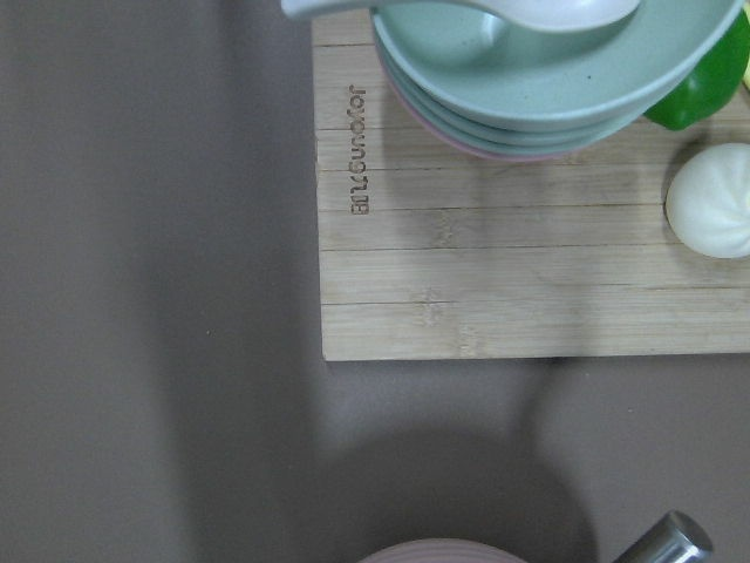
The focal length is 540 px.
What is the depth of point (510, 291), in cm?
31.4
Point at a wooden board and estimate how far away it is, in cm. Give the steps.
Location: (472, 258)
Endpoints: (317, 186), (669, 181)
Size in the image = √((669 - 317)² + (186 - 181)²) = 352 px
True size ≈ 19.9 cm
Depth = focal length · true size / size in the image = 540 · 19.9 / 352 = 30.5 cm
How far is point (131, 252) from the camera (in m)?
0.33
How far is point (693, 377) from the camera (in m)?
0.32
